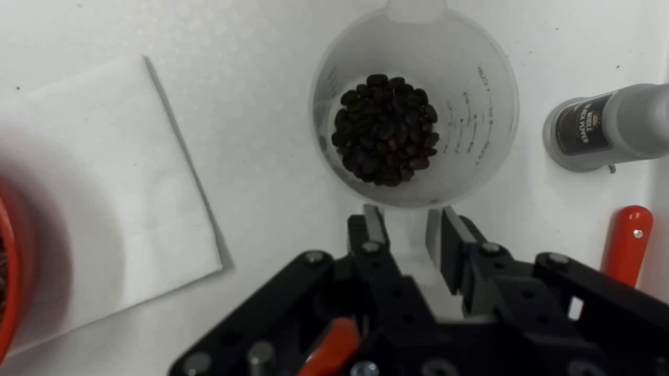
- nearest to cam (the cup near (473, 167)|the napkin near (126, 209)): cup
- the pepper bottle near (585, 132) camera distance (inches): 8.5
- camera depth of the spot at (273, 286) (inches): 4.2
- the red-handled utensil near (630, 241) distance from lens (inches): 9.5
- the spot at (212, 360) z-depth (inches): 3.2
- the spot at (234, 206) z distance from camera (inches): 9.5
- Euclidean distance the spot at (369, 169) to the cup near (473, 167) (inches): 2.3
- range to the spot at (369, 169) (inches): 8.4
